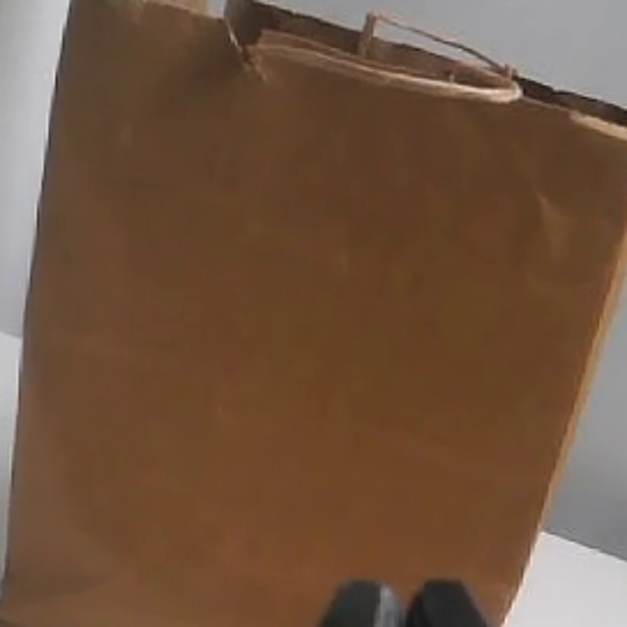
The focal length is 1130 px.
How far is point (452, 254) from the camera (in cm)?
38.1
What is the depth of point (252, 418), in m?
0.420
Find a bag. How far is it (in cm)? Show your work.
Pixel: (333, 250)
Edges: (32, 272), (563, 449)
Size in the image = √((563 − 32)² + (449 − 272)²) = 560 px
Actual size ≈ 20.4 cm
Depth = focal length × actual size / size in the image = 1130 × 20.4 / 560 = 41.2 cm
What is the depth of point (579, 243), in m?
0.373
